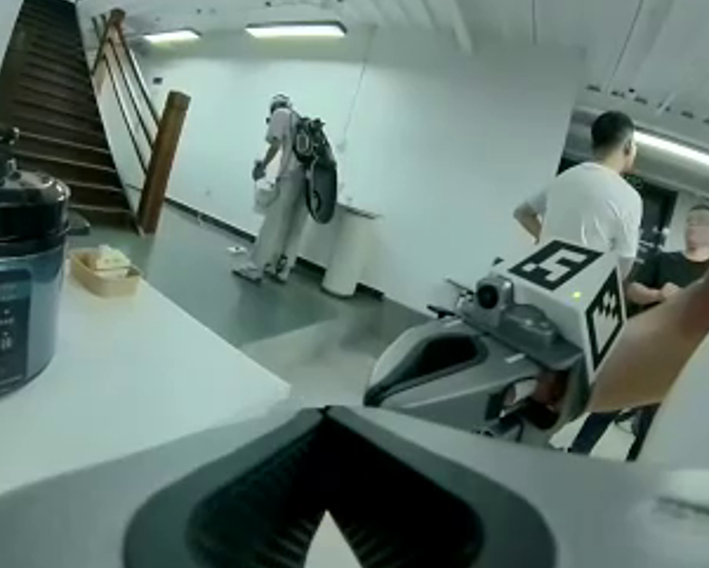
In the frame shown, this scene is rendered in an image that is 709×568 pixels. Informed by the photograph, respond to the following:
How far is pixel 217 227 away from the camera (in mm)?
3993

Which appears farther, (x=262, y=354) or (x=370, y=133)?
(x=370, y=133)

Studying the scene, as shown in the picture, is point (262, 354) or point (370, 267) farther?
point (370, 267)

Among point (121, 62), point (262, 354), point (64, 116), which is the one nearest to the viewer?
point (262, 354)

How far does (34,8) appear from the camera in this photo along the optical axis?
2.71 metres

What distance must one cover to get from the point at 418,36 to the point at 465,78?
2.163 feet

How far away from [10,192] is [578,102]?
172.29 inches

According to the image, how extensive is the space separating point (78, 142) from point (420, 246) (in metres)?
3.44

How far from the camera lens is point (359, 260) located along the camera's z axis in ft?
9.99

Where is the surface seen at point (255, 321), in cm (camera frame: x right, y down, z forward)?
(-58.5, 23.2, 207.0)

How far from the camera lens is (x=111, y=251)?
664 millimetres

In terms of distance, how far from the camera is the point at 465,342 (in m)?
0.25

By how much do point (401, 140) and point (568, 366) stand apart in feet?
10.44

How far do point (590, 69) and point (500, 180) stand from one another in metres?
1.42

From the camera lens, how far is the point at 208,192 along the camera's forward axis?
404.1 cm

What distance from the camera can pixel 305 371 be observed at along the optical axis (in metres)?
2.29

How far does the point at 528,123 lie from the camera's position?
2.65 meters

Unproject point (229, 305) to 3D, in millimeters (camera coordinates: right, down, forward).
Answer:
(-781, 144, 2155)

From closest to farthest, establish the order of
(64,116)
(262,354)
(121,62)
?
(262,354), (64,116), (121,62)

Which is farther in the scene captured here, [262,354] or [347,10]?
[347,10]

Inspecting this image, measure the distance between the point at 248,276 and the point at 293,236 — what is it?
531 mm

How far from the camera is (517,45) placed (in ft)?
8.47

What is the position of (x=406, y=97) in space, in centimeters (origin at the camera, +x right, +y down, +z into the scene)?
(51.0, -170.0, 301.2)
